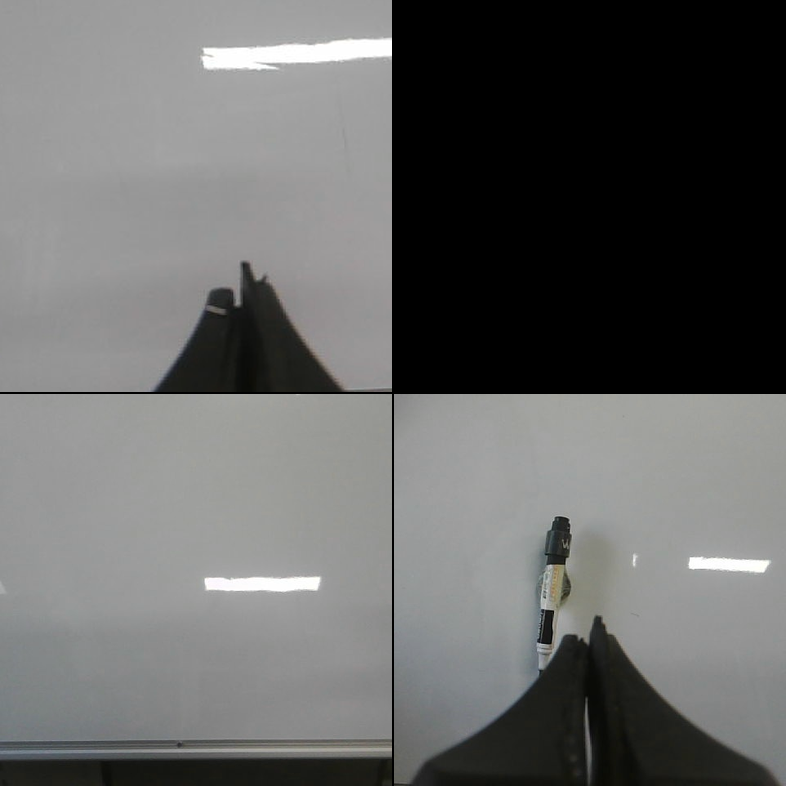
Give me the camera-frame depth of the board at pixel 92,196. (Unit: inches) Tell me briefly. Estimated at 14.0 inches.
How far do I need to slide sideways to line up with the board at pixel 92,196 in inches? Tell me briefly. About 3.5 inches left.
